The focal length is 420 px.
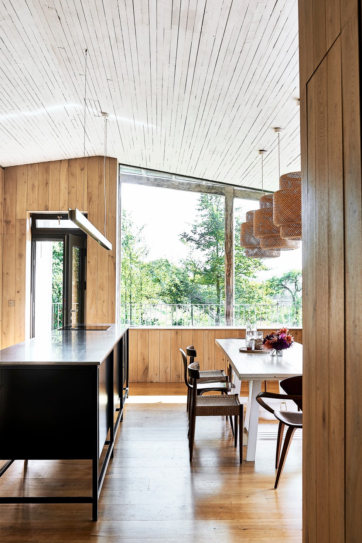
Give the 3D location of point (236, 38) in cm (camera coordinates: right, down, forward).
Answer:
(38, -158, 286)

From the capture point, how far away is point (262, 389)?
580 centimetres

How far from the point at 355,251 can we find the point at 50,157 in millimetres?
5557

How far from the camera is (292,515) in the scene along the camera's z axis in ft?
8.44

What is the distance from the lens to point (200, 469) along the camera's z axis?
3.23 m

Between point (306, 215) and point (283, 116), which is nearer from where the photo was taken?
point (306, 215)

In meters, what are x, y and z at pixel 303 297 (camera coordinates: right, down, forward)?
(0.45, 0.09, 1.55)

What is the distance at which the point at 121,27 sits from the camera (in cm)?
297

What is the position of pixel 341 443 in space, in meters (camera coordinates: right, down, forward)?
(0.45, 0.49, 1.19)

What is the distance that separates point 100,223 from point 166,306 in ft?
5.30

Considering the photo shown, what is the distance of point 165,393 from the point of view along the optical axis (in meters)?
5.62

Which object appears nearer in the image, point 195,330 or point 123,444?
point 123,444

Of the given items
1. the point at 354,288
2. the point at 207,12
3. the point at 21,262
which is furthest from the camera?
the point at 21,262

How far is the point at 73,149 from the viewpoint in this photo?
5750 millimetres

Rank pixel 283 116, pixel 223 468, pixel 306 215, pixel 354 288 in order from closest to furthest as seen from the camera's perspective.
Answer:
1. pixel 354 288
2. pixel 306 215
3. pixel 223 468
4. pixel 283 116

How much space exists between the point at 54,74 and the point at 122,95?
2.21 feet

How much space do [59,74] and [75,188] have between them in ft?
8.14

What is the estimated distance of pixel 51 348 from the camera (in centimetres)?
319

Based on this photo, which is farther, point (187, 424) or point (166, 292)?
point (166, 292)

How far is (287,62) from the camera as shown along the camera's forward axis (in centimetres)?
305

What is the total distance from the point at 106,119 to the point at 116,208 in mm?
1659

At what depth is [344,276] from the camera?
1.18 meters

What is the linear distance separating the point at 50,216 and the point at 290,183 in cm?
395
